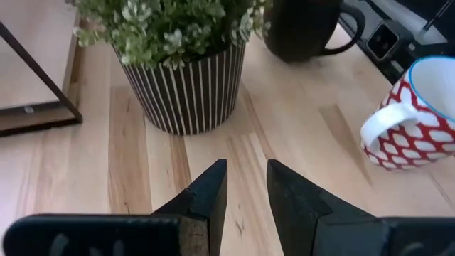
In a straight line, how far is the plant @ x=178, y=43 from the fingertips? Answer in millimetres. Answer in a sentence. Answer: The gap is 101 millimeters.
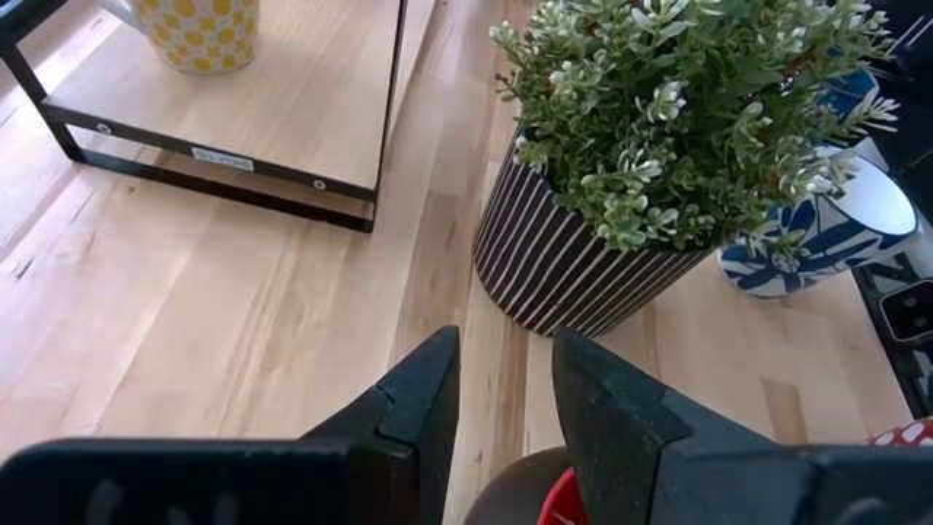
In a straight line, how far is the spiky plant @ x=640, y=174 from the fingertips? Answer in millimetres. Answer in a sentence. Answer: The gap is 113 millimeters.
